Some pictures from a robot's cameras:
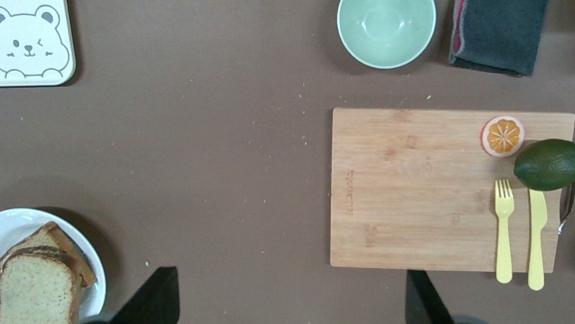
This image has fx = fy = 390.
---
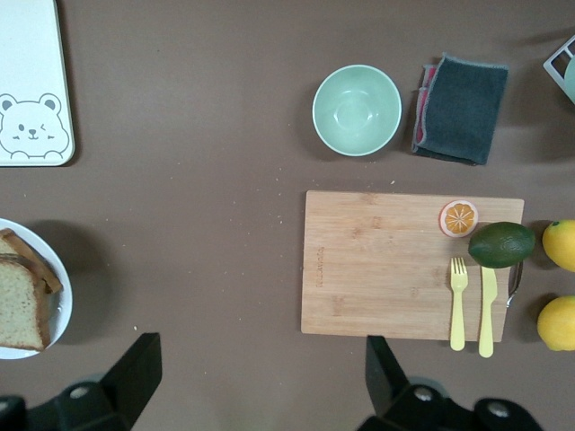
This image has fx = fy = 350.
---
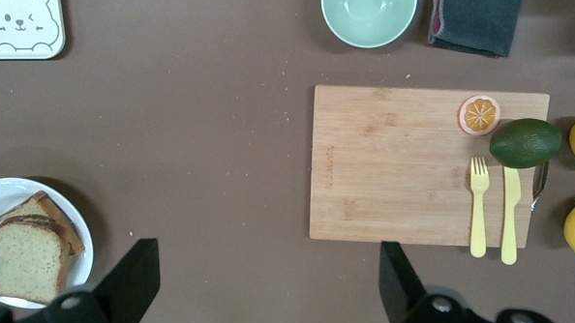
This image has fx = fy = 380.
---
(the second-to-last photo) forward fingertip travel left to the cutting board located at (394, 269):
0.377 metres
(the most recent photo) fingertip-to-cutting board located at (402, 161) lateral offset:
Right: 0.167 metres
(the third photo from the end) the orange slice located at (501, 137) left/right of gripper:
Right
